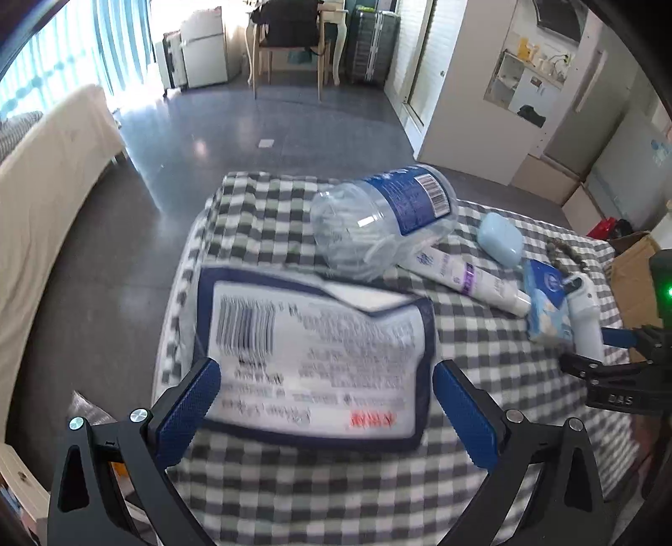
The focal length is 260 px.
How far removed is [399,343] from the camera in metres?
0.111

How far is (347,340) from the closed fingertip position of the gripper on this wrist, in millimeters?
25

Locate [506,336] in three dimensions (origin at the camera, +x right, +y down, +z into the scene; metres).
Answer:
(0.141, 0.038, 0.166)

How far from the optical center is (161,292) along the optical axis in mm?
721

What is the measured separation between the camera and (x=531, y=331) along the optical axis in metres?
0.164

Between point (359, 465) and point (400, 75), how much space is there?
2.002 m

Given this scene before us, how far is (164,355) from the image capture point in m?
0.143

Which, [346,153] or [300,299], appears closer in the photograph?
[300,299]

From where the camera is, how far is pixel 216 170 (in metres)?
1.002

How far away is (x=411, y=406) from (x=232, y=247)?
14.9 cm

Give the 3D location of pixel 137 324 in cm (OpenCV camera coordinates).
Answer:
(-60.7, 11.6, 66.2)

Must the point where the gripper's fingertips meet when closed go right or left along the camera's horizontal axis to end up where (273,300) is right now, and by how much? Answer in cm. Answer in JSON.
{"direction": "left", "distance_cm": 2.3}

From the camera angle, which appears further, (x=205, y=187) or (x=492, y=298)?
(x=205, y=187)

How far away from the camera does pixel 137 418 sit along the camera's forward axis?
0.187 ft

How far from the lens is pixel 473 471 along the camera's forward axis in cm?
11.9

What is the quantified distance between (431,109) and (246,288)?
1249mm

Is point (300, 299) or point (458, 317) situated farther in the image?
point (458, 317)

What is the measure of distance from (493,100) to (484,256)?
1144 millimetres

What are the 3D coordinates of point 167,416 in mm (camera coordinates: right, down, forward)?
(-50, 40, 63)

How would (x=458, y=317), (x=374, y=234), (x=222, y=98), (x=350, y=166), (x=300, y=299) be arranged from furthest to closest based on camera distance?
(x=222, y=98)
(x=350, y=166)
(x=458, y=317)
(x=374, y=234)
(x=300, y=299)

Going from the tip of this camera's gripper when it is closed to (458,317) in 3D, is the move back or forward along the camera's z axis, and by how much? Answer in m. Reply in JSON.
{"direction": "forward", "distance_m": 0.039}

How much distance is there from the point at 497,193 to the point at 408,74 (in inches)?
36.64

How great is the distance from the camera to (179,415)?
0.224ft

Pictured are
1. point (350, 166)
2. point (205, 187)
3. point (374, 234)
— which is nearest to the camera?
point (374, 234)

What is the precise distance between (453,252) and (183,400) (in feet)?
0.693

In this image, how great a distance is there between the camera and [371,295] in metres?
0.117

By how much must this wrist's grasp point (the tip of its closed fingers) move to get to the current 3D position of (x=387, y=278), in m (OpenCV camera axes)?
(0.043, -0.042, 0.051)
